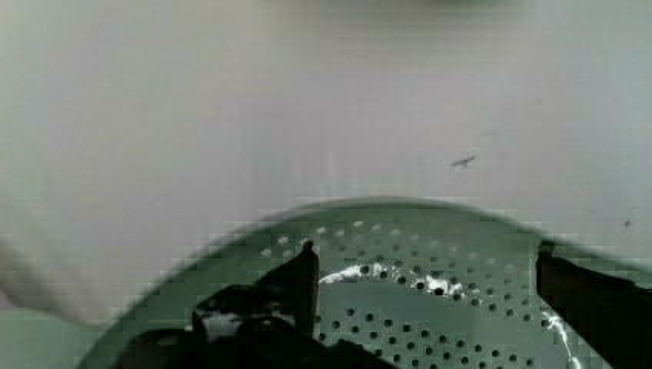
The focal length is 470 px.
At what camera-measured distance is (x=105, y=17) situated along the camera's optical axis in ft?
0.722

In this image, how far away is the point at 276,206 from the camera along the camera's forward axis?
212mm

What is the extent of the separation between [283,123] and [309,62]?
0.030 meters

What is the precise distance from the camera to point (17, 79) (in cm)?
22.3

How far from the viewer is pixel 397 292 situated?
20.7 cm

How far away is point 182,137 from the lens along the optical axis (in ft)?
0.704

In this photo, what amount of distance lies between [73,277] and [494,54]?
0.214 meters

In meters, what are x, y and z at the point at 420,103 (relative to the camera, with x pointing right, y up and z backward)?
(0.038, 0.033, -0.207)

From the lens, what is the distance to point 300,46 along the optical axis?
0.211 meters

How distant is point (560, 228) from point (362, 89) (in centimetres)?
10.4

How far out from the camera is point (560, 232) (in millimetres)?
205

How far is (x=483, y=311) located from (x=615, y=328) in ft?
0.263

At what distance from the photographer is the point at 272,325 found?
0.102 meters

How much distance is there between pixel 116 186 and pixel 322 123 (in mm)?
99

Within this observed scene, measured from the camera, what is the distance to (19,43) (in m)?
0.223

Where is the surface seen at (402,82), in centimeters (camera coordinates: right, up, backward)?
(3.0, 4.3, -20.7)

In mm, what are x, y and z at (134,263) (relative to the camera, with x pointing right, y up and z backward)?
(-91, -39, -217)

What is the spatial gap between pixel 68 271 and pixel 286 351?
0.170 metres
